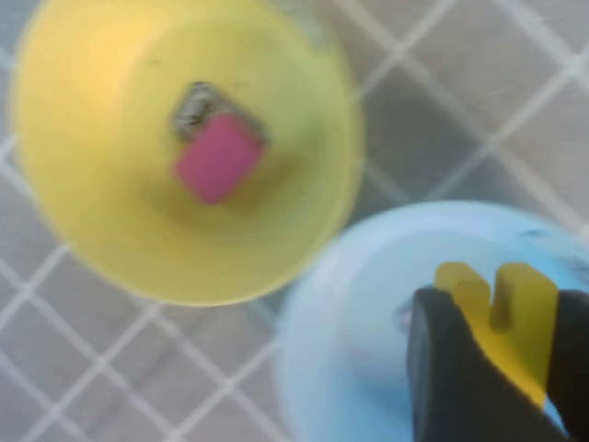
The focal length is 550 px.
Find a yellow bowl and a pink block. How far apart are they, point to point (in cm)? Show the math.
Yellow bowl: pixel (107, 71), depth ≈ 22.1 cm
Pink block: pixel (225, 151), depth ≈ 21.4 cm
Offset in the image plane ≈ 5.7 cm
Depth offset = 22.1 - 21.4 = 0.7 cm
Straight-line distance = √(offset in the image plane² + depth offset²) = √(5.7² + 0.7²) = 5.7 cm
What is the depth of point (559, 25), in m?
0.196
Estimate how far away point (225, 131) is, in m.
0.213
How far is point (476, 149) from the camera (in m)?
0.210
